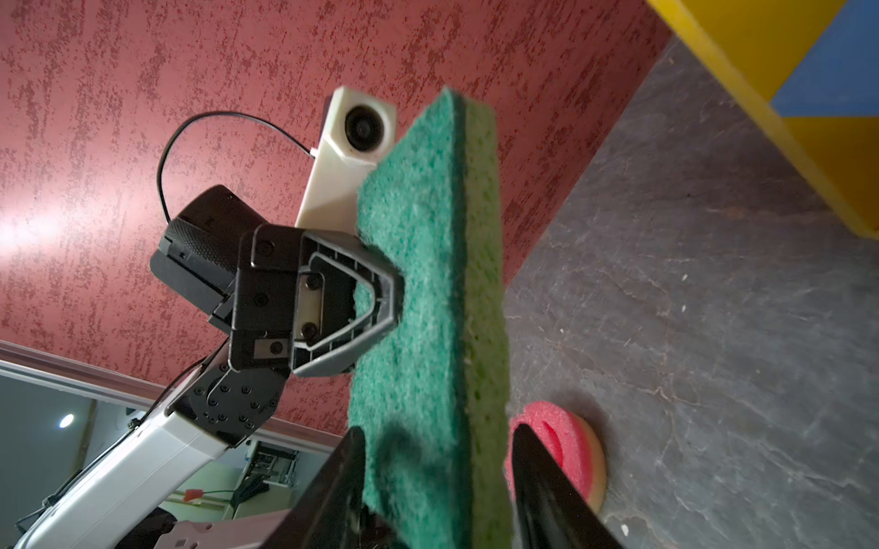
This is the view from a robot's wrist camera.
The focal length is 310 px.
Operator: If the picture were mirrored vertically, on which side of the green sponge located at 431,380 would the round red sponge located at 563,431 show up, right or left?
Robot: Right.
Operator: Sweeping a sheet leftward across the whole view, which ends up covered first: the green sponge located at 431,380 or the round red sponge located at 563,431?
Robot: The round red sponge.
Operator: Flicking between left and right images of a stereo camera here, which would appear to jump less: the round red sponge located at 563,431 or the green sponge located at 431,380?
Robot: The round red sponge.
